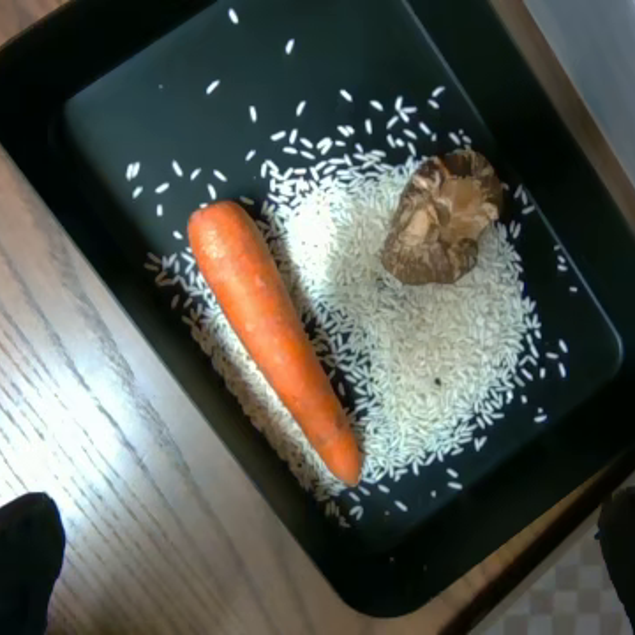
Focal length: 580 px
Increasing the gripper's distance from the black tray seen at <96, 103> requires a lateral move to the right.
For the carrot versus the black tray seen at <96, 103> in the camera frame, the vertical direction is down.
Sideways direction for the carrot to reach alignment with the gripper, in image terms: right.
